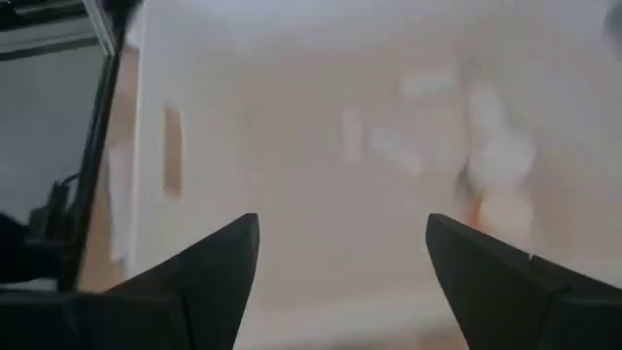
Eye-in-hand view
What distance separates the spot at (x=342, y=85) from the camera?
~42.9 cm
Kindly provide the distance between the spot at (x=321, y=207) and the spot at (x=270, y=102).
~16.6 cm
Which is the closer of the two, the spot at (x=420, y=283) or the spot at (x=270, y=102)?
the spot at (x=420, y=283)
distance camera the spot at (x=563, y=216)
~33.0 cm
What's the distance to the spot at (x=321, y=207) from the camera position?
~38.9 cm
